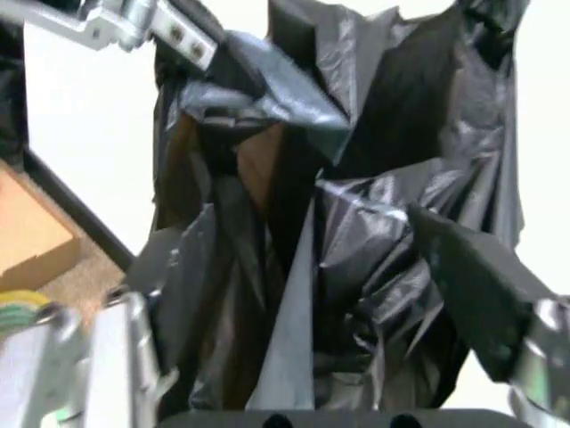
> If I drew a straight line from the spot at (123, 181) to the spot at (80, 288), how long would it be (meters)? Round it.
~0.18 m
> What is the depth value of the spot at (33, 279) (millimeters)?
~529 mm
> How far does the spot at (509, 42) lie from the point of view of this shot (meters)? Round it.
~0.25 m
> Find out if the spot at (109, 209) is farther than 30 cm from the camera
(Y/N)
Y
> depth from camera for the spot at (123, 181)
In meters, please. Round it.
~0.57 m
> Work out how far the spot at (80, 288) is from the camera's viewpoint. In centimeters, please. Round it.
~58 cm
